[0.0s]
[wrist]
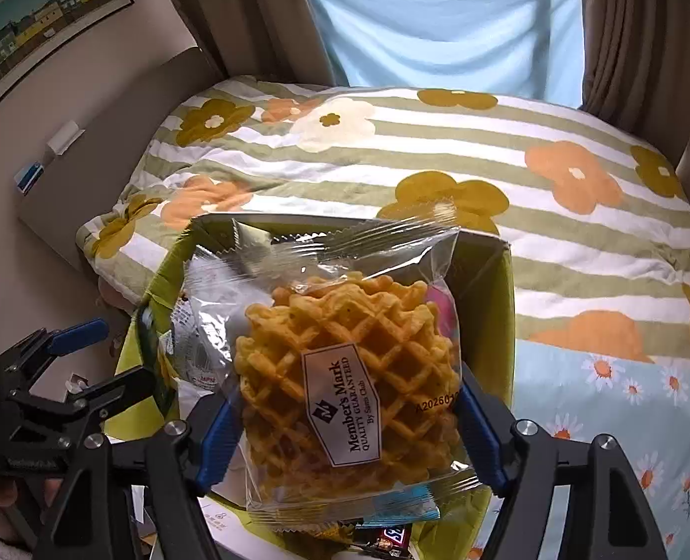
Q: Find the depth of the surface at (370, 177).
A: approximately 27.4 inches
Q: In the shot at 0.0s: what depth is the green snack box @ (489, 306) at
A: approximately 7.3 inches
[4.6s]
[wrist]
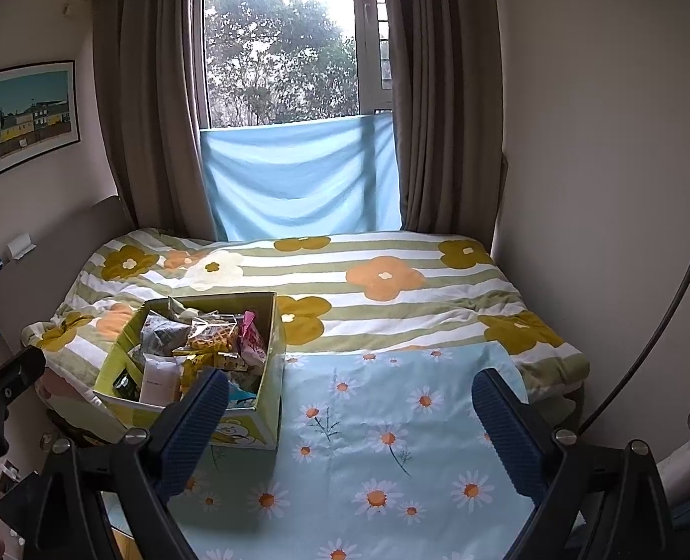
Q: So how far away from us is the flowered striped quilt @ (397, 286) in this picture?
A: approximately 41.1 inches
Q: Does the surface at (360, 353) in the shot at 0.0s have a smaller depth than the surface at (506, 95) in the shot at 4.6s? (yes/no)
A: yes
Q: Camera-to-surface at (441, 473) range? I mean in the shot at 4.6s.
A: approximately 13.4 inches
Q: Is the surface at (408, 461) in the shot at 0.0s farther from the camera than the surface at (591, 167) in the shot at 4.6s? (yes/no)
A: no
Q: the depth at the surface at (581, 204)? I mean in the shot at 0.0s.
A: approximately 20.4 inches
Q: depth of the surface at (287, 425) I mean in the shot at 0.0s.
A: approximately 3.5 inches
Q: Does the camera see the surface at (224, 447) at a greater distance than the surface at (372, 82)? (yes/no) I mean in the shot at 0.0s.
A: no
